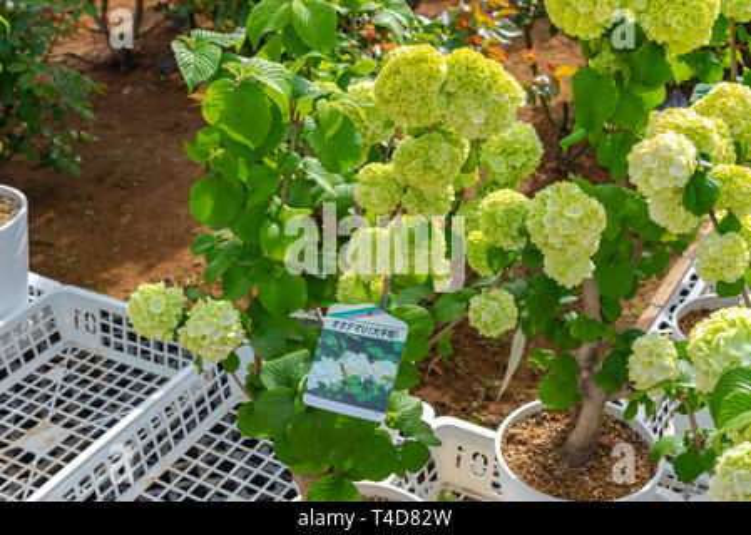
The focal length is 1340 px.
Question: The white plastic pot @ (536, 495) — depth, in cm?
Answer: 192 centimeters

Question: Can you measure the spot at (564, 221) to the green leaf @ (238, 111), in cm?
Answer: 37 centimeters

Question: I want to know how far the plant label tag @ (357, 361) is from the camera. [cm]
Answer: 141 centimeters

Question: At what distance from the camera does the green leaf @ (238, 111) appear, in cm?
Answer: 143 centimeters

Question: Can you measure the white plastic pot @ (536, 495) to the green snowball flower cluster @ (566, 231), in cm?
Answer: 62 centimeters

